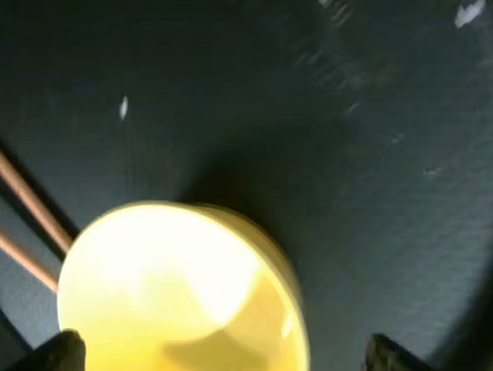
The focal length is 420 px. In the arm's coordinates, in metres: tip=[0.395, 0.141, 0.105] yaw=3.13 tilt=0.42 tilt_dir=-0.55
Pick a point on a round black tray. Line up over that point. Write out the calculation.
Round black tray: pixel (337, 101)
Spot straight below the gripper: (307, 227)
Offset right in the picture: about 0.010 m
Offset up in the picture: about 0.057 m
Picture right, in the arm's axes = (cos(yaw), sin(yaw)) = (cos(3.13), sin(3.13)) = (-1.000, 0.012)
Picture up, in the arm's axes = (-sin(yaw), cos(yaw)) = (-0.012, -1.000)
Move = offset right * picture right + offset up * picture up = 0.010 * (-1.000, 0.012) + 0.057 * (-0.012, -1.000) = (-0.011, -0.057) m
Goal = tip + move = (0.395, 0.141) + (-0.011, -0.057) = (0.384, 0.084) m
Length of the move = sqrt((-0.011)^2 + (-0.057)^2) = 0.058 m
Lined up to begin with (within 0.02 m)? 0.058 >= 0.02, so no
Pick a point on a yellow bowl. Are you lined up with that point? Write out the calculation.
Yellow bowl: pixel (180, 290)
Spot straight below the gripper: (307, 227)
Offset right in the picture: about -0.065 m
Offset up in the picture: about -0.040 m
Picture right, in the arm's axes = (cos(yaw), sin(yaw)) = (cos(3.13), sin(3.13)) = (-1.000, 0.012)
Picture up, in the arm's axes = (-sin(yaw), cos(yaw)) = (-0.012, -1.000)
Move = offset right * picture right + offset up * picture up = -0.065 * (-1.000, 0.012) + (-0.040) * (-0.012, -1.000) = (0.065, 0.039) m
Goal = tip + move = (0.395, 0.141) + (0.065, 0.039) = (0.460, 0.180) m
Length of the move = sqrt(0.065^2 + 0.039^2) = 0.076 m
Lined up (within 0.02 m)? 0.076 >= 0.02, so no
